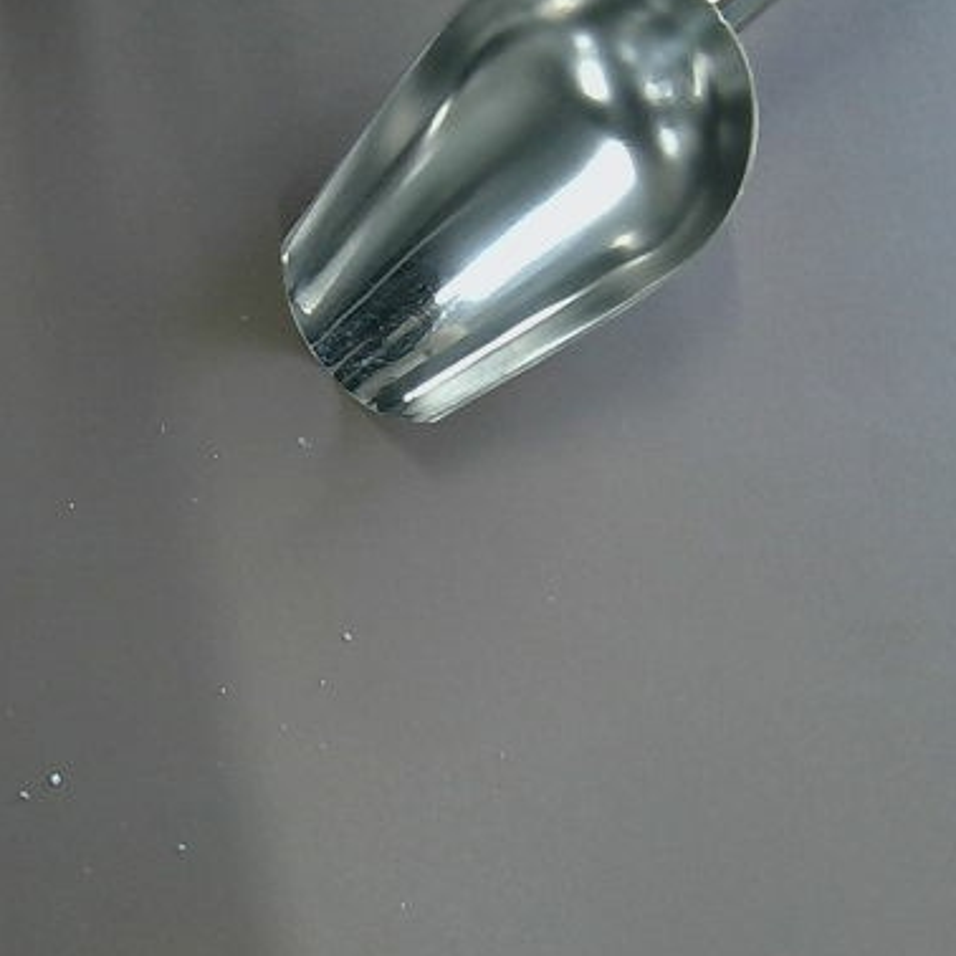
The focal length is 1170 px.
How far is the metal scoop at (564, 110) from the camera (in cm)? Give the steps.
Physical size ≈ 9.5 cm
Edge pixels: (462, 8), (700, 246)
Size in pixels = √((700 - 462)² + (246 - 8)²) = 337 px
Distance from the camera = focal length × physical size / size in pixels = 1170 × 9.5 / 337 = 33.0 cm
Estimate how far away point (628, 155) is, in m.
0.338
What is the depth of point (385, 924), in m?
0.372
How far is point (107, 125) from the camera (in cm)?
36.7
